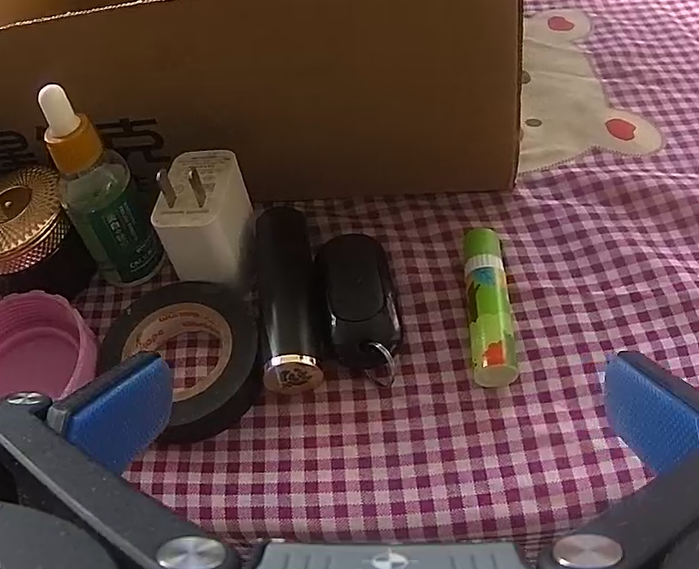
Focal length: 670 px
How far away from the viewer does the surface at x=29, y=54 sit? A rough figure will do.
Its depth is about 24 centimeters.
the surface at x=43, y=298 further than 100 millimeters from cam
Yes
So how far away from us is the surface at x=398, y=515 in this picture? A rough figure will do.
Its depth is about 20 centimeters.
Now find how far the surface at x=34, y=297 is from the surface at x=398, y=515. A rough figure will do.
roughly 16 centimeters
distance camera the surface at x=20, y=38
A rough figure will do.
24 centimeters.
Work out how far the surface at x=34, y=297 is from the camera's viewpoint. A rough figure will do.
The surface at x=34, y=297 sits about 25 centimeters away.
